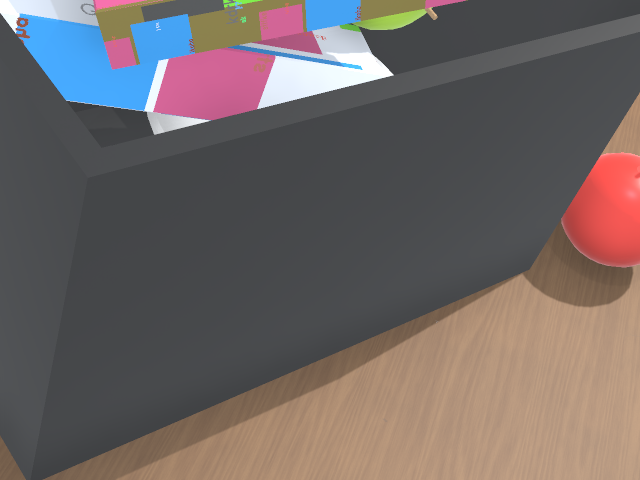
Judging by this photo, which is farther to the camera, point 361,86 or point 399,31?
point 399,31

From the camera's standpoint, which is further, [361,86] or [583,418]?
[583,418]

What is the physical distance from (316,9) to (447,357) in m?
0.19

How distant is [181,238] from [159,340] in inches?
2.29

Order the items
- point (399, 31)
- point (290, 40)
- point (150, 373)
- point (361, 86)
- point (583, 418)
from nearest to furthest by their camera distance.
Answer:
point (361, 86) → point (150, 373) → point (290, 40) → point (583, 418) → point (399, 31)

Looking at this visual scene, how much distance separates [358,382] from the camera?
0.52 m

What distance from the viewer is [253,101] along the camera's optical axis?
1.618ft

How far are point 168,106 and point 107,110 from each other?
0.12 metres

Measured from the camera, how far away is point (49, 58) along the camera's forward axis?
1.487ft

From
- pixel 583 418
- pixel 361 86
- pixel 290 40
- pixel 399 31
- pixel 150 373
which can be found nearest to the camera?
pixel 361 86

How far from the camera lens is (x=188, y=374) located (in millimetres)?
449

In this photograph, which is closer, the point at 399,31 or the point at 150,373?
the point at 150,373

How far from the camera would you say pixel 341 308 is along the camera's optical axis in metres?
0.49

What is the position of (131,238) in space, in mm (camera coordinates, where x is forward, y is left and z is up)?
(355, 61, 0)

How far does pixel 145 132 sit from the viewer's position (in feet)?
1.94

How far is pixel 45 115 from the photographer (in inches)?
13.07

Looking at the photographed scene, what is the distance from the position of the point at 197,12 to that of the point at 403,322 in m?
0.20

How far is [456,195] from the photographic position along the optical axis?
0.48 metres

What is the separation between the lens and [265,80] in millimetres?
487

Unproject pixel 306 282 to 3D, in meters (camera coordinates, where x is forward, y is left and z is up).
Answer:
(0.454, 0.006, -0.018)

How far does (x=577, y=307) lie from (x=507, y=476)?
0.425ft

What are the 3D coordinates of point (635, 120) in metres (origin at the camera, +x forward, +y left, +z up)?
(0.745, -0.213, 0.081)

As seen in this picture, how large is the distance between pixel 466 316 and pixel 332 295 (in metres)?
0.12
